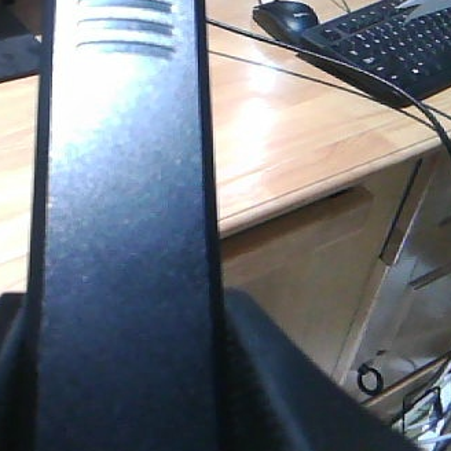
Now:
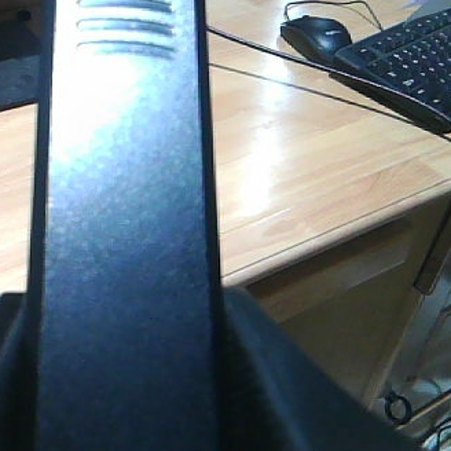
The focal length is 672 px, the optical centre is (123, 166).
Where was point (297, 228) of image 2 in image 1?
[256, 192]
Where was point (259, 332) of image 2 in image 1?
on the gripper
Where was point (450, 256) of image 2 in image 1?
[412, 227]
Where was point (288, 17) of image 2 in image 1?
[260, 1]
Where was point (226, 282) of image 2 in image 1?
hidden
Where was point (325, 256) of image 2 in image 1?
[284, 219]
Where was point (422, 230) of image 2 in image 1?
[385, 202]
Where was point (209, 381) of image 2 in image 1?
on the gripper
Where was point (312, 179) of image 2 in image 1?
[274, 148]
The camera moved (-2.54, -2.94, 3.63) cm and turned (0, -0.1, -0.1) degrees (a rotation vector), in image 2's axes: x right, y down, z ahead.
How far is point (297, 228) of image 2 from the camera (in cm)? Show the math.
Match in image 1: (256, 192)
Lens distortion: small
Corrected for the turn = (256, 192) rotated by (0, 0.1, 0.1) degrees = (257, 192)
Disparity in x = 257 - 297 = -40 px
Pixels from centre = 257 - 123 = 134 px
Depth = (focal length * move right - pixels from centre * move ahead) / disparity = (672 * (-2.54) - 134 * 3.63) / (-40) = (-1706.88 - 486.42) / (-40) = -2193.3 / (-40) = 54.8 cm
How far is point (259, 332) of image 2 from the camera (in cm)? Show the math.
Match in image 1: it moves with the camera, so can't triangulate
Depth ~ 10.1 cm
